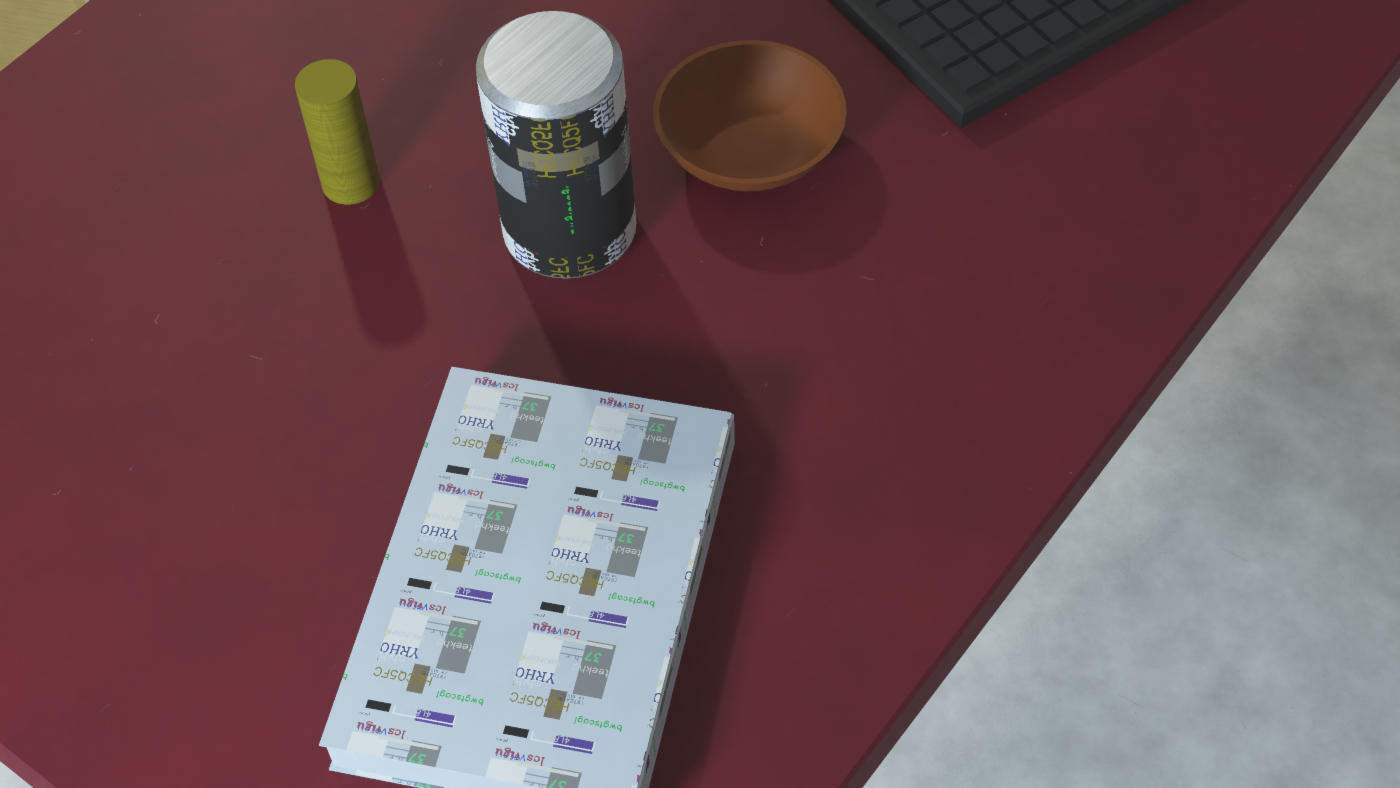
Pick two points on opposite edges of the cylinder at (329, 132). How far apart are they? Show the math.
Real span ≈ 2.8 cm
Endpoints: (309, 138), (366, 124)
Span in pixels = √((366 - 309)² + (138 - 124)²) = 59 px
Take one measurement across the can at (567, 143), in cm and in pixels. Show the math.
Real span ≈ 6.3 cm
Endpoints: (489, 150), (628, 138)
Span in pixels = √((628 - 489)² + (150 - 138)²) = 140 px
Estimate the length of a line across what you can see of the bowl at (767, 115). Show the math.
Real span ≈ 9.6 cm
Endpoints: (653, 115), (845, 115)
Span in pixels = 845 - 653 = 192 px
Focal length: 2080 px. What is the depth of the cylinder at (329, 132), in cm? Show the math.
Depth = focal length · real span / span in pixels = 2080 · 2.8 / 59 = 98.7 cm
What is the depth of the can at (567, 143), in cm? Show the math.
Depth = focal length · real span / span in pixels = 2080 · 6.3 / 140 = 93.6 cm
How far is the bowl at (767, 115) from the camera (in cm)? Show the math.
Depth = focal length · real span / span in pixels = 2080 · 9.6 / 192 = 104.0 cm
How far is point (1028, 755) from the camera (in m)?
1.674
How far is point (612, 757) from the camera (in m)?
0.841
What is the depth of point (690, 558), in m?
0.893
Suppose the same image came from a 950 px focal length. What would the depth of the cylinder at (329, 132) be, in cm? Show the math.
Depth = focal length · real span / span in pixels = 950 · 2.8 / 59 = 45.1 cm
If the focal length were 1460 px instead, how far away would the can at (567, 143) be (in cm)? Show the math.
Depth = focal length · real span / span in pixels = 1460 · 6.3 / 140 = 65.7 cm
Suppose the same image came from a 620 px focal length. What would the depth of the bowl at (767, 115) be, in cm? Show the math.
Depth = focal length · real span / span in pixels = 620 · 9.6 / 192 = 31.0 cm
